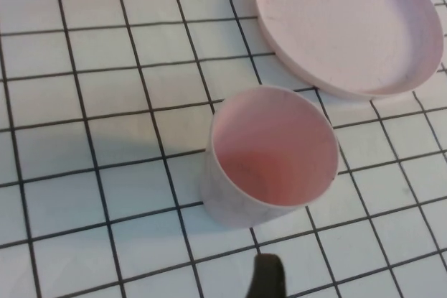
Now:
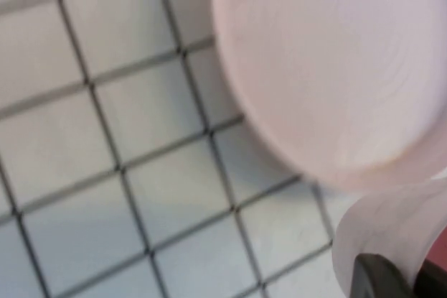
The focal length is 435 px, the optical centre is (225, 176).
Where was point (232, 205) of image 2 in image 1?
hidden
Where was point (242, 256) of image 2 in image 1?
hidden
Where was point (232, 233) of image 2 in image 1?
hidden
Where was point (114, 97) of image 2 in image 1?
[199, 29]
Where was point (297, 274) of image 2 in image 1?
hidden
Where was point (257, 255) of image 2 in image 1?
hidden
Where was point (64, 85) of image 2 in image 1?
[172, 17]
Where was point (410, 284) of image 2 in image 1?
on the gripper
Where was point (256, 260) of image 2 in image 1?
hidden
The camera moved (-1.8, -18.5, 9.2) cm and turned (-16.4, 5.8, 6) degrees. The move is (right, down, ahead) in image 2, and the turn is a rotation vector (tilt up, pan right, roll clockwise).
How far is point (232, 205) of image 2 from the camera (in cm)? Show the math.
Same point in image 1: hidden, so can't triangulate
Estimated depth ≈ 25.5 cm
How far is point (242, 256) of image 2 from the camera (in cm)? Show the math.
Same point in image 1: hidden, so can't triangulate
Estimated depth ≈ 25.3 cm
